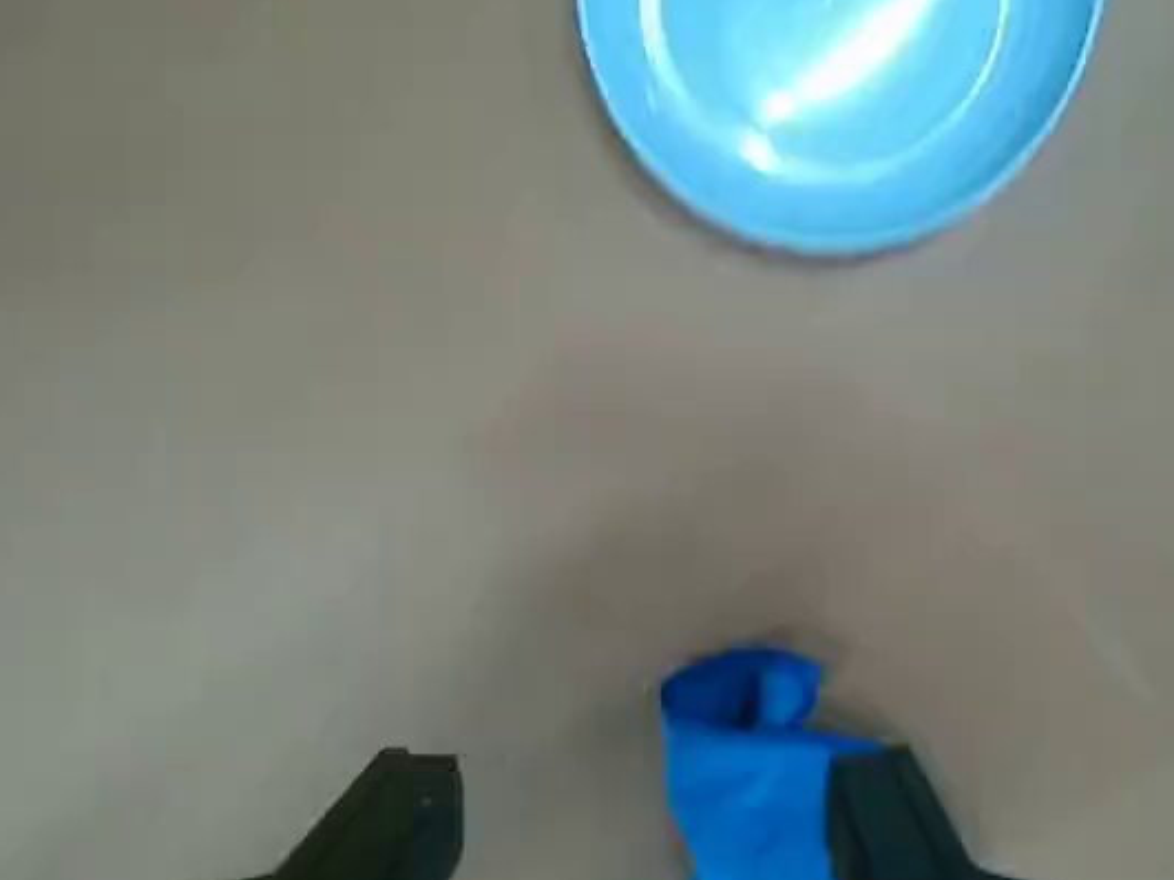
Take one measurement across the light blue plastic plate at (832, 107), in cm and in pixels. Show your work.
Actual span ≈ 17.7 cm
Edges: (606, 106), (1064, 106)
Apparent span = 1064 − 606 = 458 px
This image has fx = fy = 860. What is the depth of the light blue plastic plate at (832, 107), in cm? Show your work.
Distance from the camera = focal length × actual span ÷ apparent span = 860 × 17.7 ÷ 458 = 33.2 cm
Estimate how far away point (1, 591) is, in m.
0.40
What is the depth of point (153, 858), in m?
0.44
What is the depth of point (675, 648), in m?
0.40
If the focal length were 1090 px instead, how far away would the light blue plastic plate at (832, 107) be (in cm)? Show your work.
Distance from the camera = focal length × actual span ÷ apparent span = 1090 × 17.7 ÷ 458 = 42.1 cm
